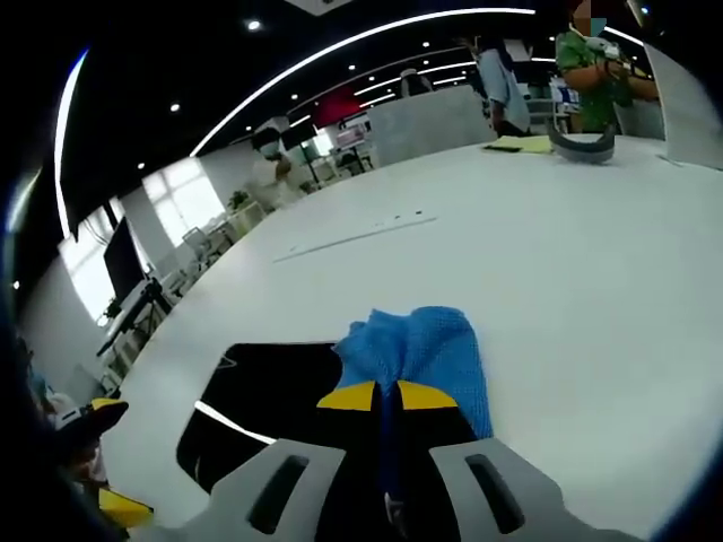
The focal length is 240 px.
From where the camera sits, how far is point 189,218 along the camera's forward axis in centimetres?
355.1

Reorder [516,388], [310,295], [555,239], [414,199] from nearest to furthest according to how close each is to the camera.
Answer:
[516,388] → [555,239] → [310,295] → [414,199]

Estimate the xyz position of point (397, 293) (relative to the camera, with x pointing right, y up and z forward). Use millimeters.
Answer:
(19, -13, 211)

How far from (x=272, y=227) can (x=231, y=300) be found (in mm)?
386

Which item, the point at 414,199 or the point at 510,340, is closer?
the point at 510,340

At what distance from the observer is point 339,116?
224.8 cm

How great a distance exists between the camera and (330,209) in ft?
1.79

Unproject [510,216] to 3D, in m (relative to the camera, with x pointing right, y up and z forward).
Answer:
(0.157, 0.074, 0.243)

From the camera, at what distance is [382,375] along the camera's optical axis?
0.386 ft

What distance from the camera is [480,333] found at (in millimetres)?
145

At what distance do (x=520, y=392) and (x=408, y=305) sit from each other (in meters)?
0.11

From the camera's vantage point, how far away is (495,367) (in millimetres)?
121

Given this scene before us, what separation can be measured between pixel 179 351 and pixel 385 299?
0.36 meters

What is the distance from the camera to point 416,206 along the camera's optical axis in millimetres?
361

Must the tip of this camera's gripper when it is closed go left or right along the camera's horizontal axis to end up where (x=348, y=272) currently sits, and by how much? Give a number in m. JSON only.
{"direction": "left", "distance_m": 0.043}

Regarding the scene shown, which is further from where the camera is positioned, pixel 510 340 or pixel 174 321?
pixel 174 321

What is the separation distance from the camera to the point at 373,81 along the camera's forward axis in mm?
4216

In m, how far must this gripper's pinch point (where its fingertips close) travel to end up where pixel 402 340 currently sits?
0.02

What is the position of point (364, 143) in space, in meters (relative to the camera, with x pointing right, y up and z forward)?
(-0.145, 1.660, 2.601)

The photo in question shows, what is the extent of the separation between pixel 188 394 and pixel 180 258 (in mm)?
4678

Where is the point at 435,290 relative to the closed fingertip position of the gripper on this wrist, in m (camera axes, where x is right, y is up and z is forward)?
(0.038, 0.045, 0.068)

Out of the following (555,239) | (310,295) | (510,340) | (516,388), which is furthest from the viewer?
(310,295)

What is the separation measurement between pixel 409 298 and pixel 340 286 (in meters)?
0.09

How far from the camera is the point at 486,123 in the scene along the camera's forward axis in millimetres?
687

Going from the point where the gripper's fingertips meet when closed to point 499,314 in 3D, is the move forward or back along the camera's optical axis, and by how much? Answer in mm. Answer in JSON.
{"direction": "forward", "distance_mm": 21}

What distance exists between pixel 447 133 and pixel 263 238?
73.5cm

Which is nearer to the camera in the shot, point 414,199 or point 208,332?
point 208,332
